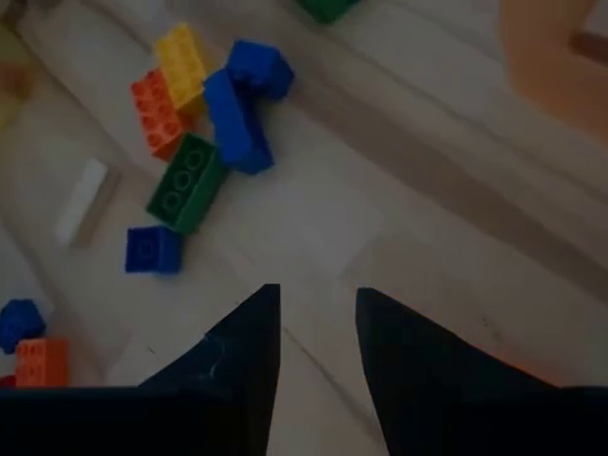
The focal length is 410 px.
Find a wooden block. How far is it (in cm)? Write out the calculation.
Position in the image: (93, 190)
Edges: (64, 245), (105, 166)
Size in the image = sqrt((105 - 64)^2 + (245 - 166)^2) = 89 px
Actual size: about 7.2 cm
Depth = focal length * actual size / size in the image = 410 * 7.2 / 89 = 33.2 cm
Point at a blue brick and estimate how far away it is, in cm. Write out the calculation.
Position in the image: (155, 242)
Edges: (127, 249), (181, 249)
Size in the image = 181 - 127 = 54 px
Actual size: about 3.8 cm
Depth = focal length * actual size / size in the image = 410 * 3.8 / 54 = 28.9 cm
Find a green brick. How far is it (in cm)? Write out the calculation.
Position in the image: (196, 171)
Edges: (166, 173), (213, 197)
Size in the image = sqrt((213 - 166)^2 + (197 - 173)^2) = 53 px
Actual size: about 3.7 cm
Depth = focal length * actual size / size in the image = 410 * 3.7 / 53 = 28.6 cm
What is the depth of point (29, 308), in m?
0.342
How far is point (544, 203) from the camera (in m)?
0.211
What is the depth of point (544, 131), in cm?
21.6
